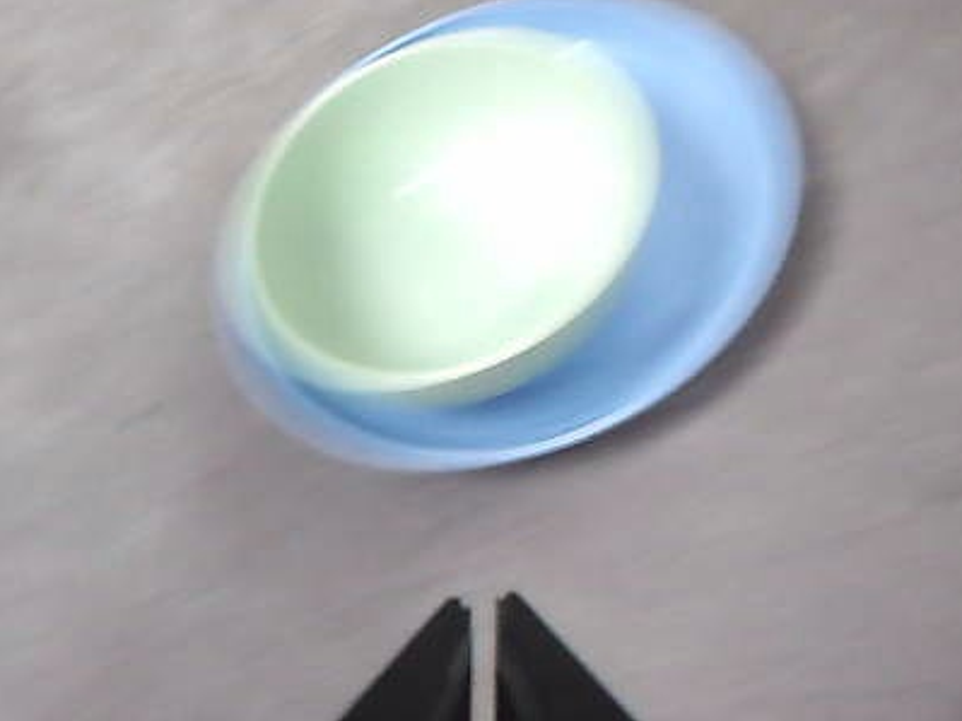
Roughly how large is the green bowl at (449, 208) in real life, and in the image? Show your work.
True size ≈ 13.8 cm
Edge pixels: (242, 215), (647, 215)
Size in pixels = 647 - 242 = 405 px
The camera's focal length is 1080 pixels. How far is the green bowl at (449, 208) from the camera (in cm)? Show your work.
Distance = focal length · true size / size in pixels = 1080 · 13.8 / 405 = 36.8 cm
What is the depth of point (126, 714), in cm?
34.9
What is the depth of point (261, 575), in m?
0.36
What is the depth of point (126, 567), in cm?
37.6
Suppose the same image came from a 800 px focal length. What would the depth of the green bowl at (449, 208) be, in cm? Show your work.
Distance = focal length · true size / size in pixels = 800 · 13.8 / 405 = 27.3 cm
